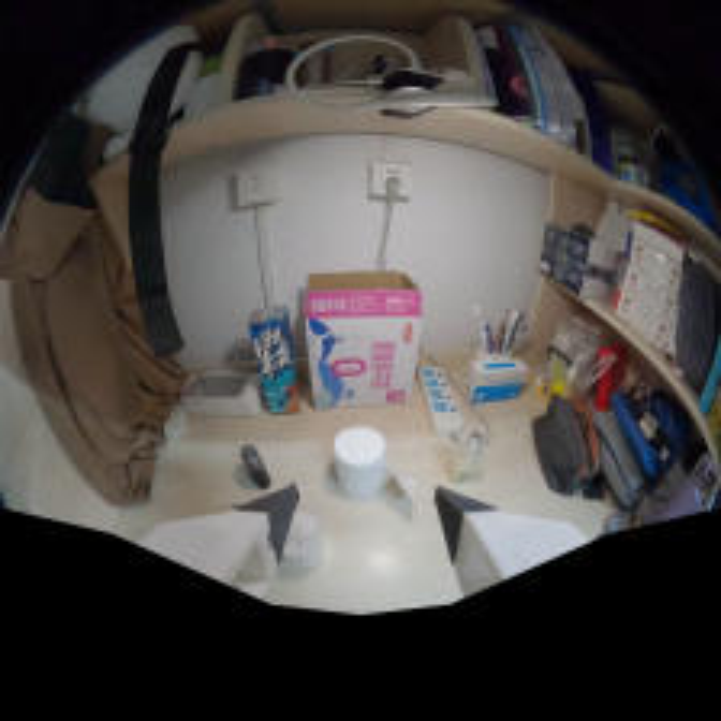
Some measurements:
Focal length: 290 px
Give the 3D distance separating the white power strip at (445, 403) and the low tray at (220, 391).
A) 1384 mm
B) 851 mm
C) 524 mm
C
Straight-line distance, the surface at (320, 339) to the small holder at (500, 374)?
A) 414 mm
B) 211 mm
A
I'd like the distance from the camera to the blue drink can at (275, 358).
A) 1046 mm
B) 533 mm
B
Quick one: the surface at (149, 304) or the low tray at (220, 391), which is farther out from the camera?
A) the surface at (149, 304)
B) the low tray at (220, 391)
B
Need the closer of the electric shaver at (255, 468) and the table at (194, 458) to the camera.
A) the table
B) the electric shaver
B
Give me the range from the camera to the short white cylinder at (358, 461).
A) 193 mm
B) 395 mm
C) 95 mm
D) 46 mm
B
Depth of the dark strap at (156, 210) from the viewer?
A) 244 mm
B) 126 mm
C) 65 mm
A
